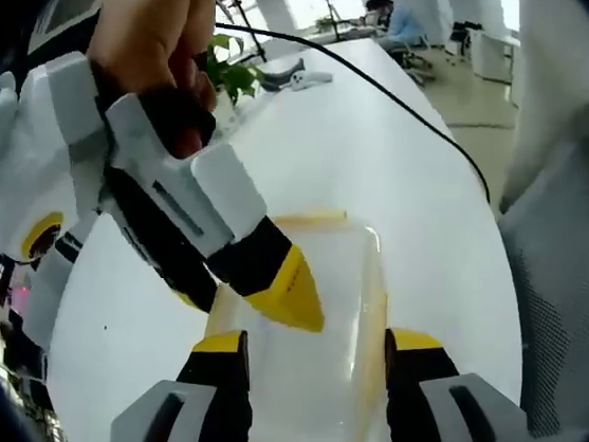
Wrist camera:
Could you work out the distance between the surface at column 282, row 276 and the surface at column 257, row 180? Tell me briefly. -> About 11.2in.
I want to know how far the surface at column 419, row 347 is from the surface at column 442, row 147. Tell me briefly. -> Roughly 12.1in.
Which one is farther, camera-wise: the surface at column 379, row 208 or the surface at column 419, row 347? Tell me briefly. -> Probably the surface at column 379, row 208.
